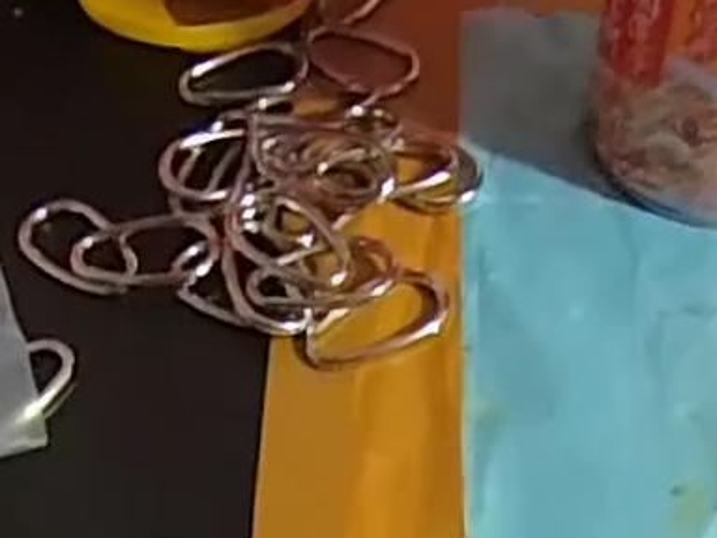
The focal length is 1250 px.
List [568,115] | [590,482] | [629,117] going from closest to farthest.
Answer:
[590,482] → [629,117] → [568,115]

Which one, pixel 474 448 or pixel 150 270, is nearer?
pixel 474 448

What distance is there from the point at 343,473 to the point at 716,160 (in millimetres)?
104

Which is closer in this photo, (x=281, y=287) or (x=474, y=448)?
(x=474, y=448)

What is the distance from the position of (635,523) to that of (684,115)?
8.7cm

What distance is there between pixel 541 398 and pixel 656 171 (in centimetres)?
6.0

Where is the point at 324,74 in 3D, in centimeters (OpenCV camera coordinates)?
(-0.9, -5.0, 32.6)

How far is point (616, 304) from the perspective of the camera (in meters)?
0.27

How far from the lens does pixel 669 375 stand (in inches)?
10.23

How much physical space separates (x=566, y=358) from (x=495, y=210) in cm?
4.4

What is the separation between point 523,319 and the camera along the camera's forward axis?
0.27 metres

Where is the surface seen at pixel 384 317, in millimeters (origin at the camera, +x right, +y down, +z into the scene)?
(6, 11, 275)

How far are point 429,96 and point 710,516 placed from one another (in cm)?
12.9

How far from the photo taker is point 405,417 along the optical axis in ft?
0.85

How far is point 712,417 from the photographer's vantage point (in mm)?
252

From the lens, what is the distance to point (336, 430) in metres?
0.26

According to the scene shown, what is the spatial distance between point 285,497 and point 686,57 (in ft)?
0.39

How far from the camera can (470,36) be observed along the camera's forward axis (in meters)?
0.33

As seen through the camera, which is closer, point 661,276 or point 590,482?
point 590,482

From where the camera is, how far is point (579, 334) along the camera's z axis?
26.9cm

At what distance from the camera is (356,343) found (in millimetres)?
272

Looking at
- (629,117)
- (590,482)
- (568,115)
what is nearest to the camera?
(590,482)

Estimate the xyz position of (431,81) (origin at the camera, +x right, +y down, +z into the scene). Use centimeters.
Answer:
(1.9, -4.8, 32.1)
